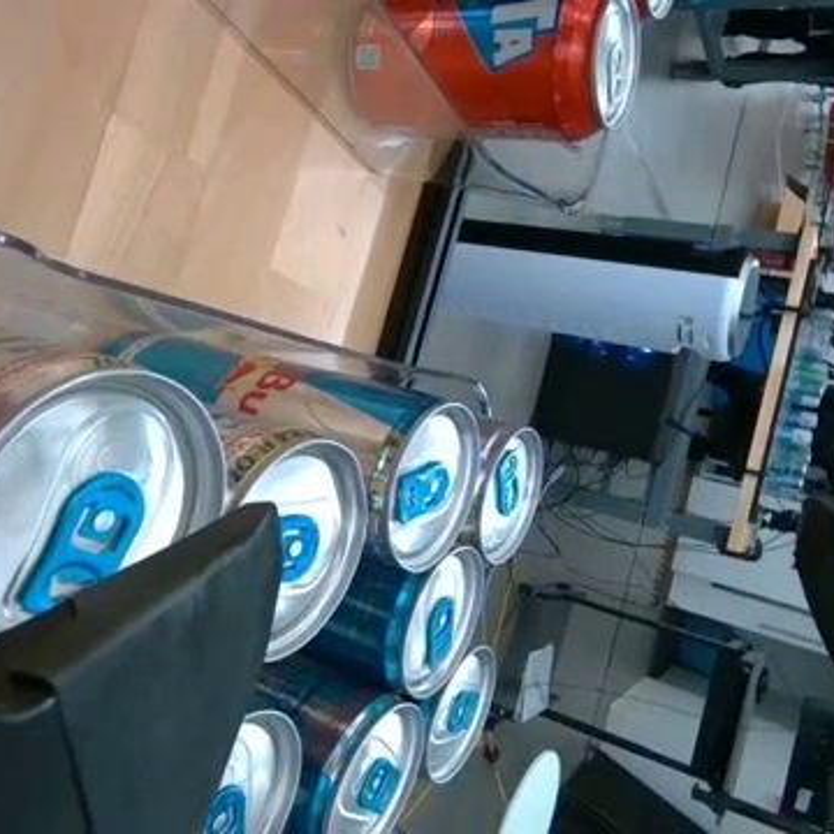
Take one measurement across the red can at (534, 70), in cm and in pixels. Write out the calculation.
Physical size ≈ 12.6 cm
Opposite edges: (353, 70), (638, 70)
Size in pixels = 638 − 353 = 285 px
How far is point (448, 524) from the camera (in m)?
0.239
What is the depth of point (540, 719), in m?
3.441
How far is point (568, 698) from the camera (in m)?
3.539
